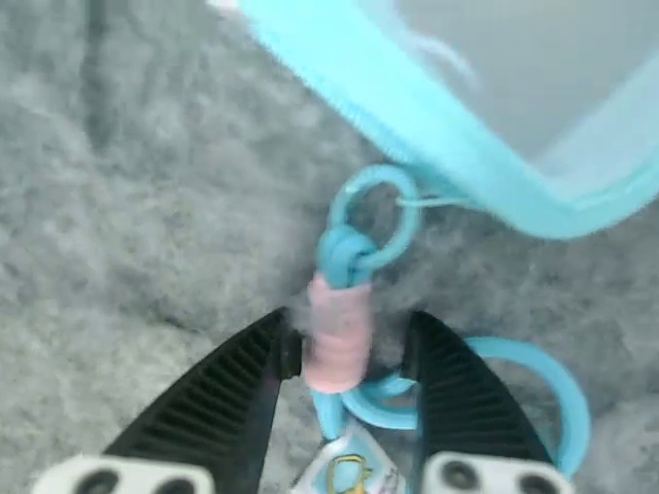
Between point (330, 353) and point (180, 14), the one that comes first in depth is point (180, 14).
From the pink tag located at (339, 333) to point (80, 218) it is 6.6 centimetres.
In this photo, of point (47, 454) and the pink tag located at (339, 333), the more distant one is point (47, 454).
Point (545, 245) lies at roughly 11.0 centimetres from the camera.
